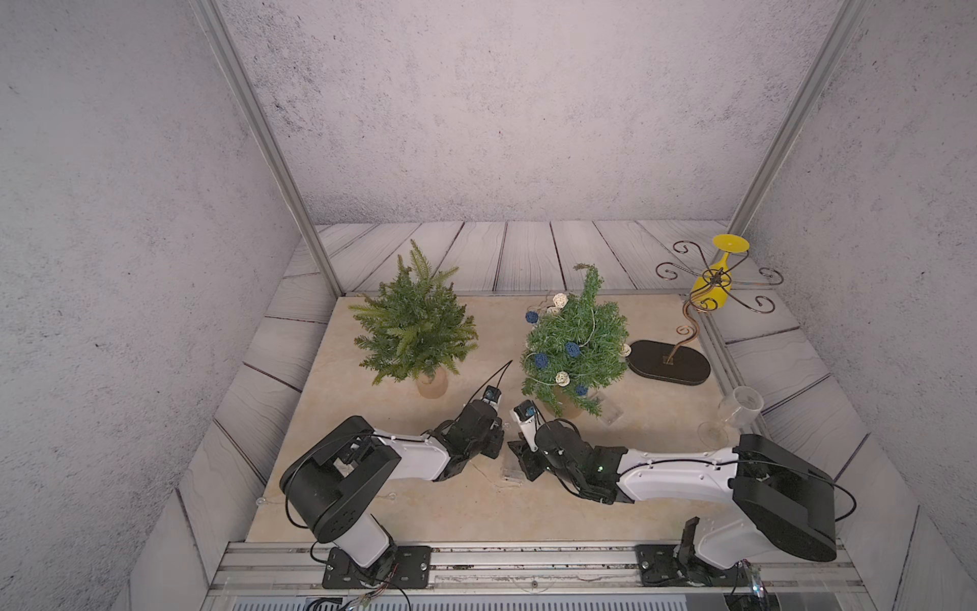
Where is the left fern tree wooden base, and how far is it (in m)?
(432, 381), 0.974 m
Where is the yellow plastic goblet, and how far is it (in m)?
(711, 289), 0.840 m
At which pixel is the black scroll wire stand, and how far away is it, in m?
(716, 284), 0.823 m
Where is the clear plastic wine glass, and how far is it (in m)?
(746, 402), 0.781 m
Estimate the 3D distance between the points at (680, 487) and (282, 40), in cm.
105.9
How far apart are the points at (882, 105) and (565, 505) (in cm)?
95.5
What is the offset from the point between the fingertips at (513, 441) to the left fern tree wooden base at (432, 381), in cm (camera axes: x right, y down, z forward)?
-20.0, -10.8, 13.8
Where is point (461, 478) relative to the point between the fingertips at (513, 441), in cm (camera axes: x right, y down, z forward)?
-11.5, 9.4, 3.2
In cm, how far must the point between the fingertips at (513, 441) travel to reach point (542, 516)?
16.5
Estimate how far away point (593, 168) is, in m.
0.97
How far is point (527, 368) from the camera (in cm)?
83.3
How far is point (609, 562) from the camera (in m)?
0.76
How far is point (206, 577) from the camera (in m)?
0.72
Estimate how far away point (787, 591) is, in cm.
72.1
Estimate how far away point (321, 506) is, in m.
0.44
